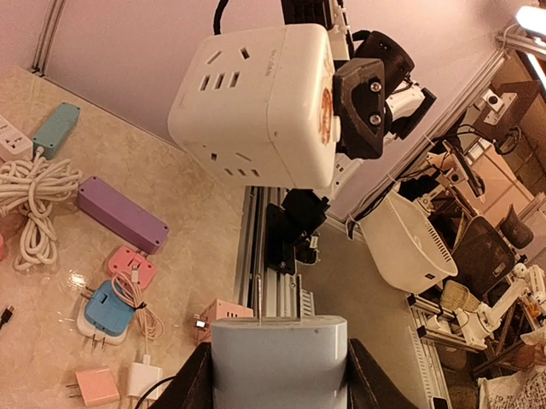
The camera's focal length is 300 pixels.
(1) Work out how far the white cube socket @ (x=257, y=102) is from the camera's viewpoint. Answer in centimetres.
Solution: Its depth is about 9.6 cm.
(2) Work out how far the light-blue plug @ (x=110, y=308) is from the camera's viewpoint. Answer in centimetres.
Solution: Its depth is about 31.5 cm.
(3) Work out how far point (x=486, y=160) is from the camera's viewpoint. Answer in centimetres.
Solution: Its depth is about 356.0 cm.
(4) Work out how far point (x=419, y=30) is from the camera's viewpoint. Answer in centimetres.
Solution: Its depth is about 57.5 cm.
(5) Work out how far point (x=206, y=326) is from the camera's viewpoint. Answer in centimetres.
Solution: Its depth is about 37.8 cm.
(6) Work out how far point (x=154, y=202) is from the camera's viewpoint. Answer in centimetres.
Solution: Its depth is about 53.2 cm.
